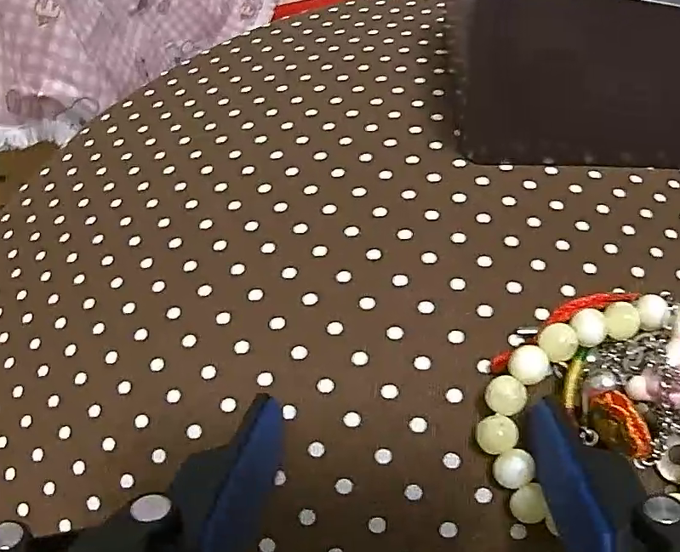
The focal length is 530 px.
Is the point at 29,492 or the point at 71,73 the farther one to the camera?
the point at 71,73

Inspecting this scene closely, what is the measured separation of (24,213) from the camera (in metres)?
0.187

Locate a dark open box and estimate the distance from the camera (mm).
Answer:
[626,69], 135 mm

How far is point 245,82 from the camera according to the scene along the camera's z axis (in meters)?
0.219

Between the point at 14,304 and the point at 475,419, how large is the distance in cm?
15.6

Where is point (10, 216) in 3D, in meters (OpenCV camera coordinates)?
(-0.140, -0.025, 0.187)

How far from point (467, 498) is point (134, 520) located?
7.5 cm

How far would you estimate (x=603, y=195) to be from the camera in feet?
0.531

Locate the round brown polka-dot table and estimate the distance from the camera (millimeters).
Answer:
[279,283], 153 millimeters

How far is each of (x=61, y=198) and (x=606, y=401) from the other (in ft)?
0.661

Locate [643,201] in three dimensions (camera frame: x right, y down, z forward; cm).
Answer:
(10.5, -2.7, 15.9)

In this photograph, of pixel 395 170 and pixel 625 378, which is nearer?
pixel 625 378

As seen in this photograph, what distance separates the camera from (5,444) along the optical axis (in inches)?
5.10

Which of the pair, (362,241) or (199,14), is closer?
(362,241)

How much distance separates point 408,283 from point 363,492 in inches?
2.39

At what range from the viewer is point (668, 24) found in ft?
0.391

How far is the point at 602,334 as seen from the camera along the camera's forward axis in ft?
0.396

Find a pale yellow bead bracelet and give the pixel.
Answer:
(511, 394)

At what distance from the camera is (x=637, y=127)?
0.505 feet

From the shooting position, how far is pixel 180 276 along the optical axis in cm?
15.9
